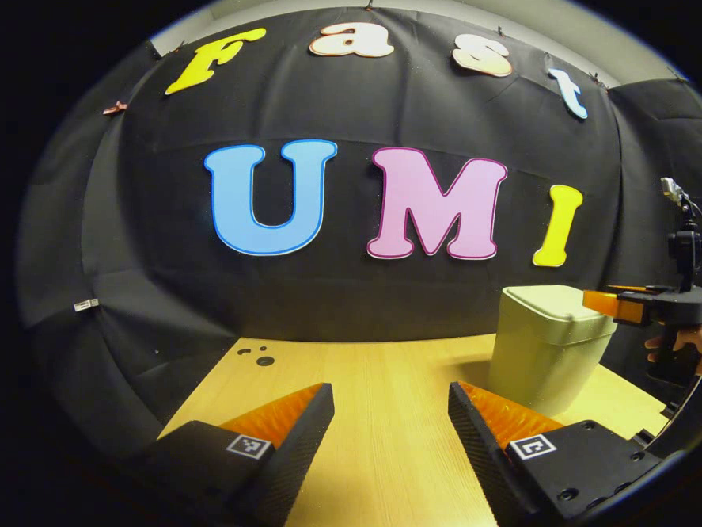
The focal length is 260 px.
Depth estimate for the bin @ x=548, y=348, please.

0.284m

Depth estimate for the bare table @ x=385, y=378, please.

0.571m

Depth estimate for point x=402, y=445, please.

0.339m

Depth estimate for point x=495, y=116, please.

0.504m

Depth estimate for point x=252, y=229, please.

0.570m

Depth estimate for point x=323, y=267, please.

0.629m

